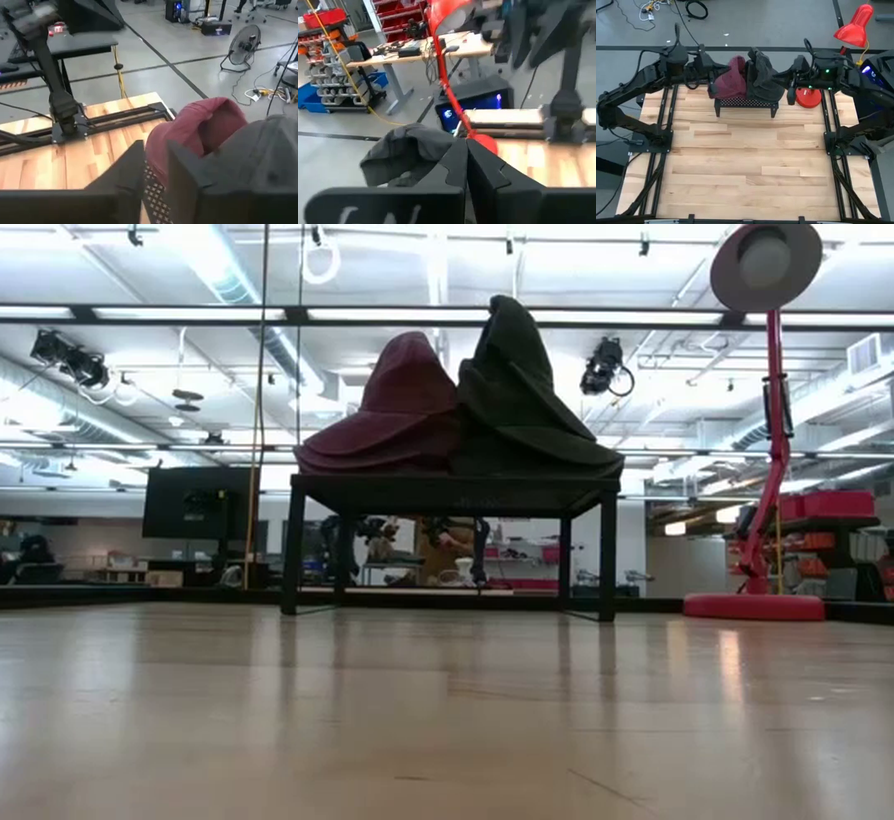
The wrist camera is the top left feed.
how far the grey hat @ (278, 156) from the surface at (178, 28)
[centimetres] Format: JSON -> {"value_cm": 478.3}
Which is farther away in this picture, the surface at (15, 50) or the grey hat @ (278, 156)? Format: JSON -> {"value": "surface at (15, 50)"}
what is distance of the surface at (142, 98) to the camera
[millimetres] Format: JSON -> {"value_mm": 899}
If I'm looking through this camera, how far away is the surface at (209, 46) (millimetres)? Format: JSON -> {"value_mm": 3682}
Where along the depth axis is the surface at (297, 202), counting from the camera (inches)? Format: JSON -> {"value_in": 1.4}
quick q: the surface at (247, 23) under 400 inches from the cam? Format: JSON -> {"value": true}
